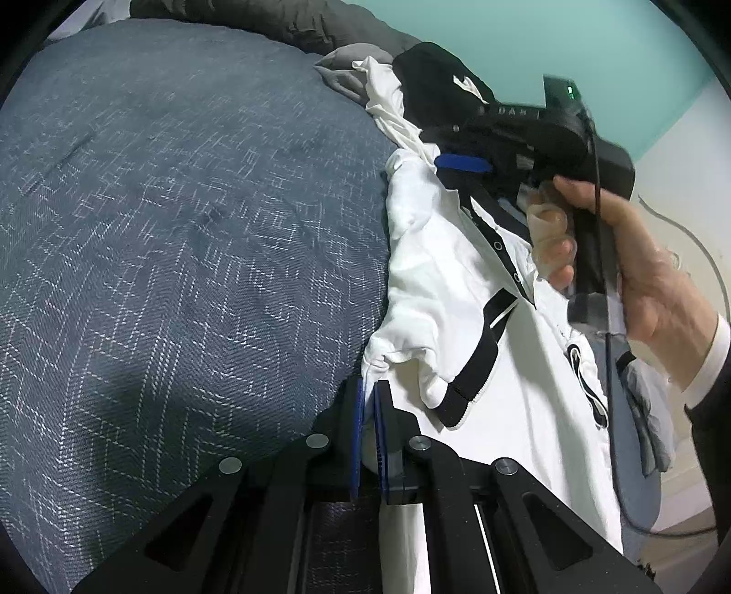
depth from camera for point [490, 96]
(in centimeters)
53.2 cm.
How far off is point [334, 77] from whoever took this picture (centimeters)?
35.1 cm.
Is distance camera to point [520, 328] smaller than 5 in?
No.
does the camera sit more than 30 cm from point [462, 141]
No.
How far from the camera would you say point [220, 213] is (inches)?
4.6 in.
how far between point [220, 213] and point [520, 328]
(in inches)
9.7 in.
